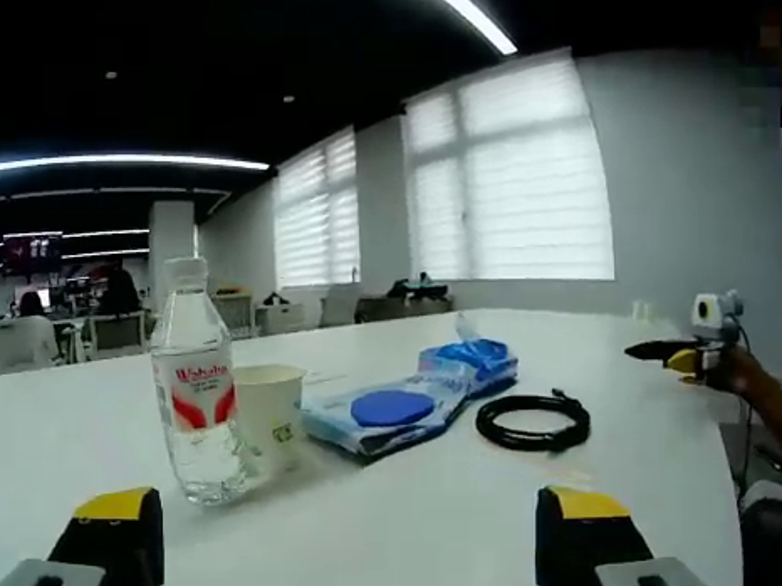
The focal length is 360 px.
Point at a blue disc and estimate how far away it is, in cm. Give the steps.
Location: (388, 407)
Endpoints: (351, 408), (433, 408)
Apparent span = 433 - 351 = 82 px
Real span: about 9.6 cm
Distance from the camera = focal length * real span / apparent span = 360 * 9.6 / 82 = 42.1 cm
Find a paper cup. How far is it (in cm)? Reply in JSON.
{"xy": [269, 388], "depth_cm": 26.4}
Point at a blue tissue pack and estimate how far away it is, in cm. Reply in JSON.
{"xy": [470, 368], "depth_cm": 48.5}
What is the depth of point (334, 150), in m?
3.53
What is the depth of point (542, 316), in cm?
139.3
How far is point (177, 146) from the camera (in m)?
3.38
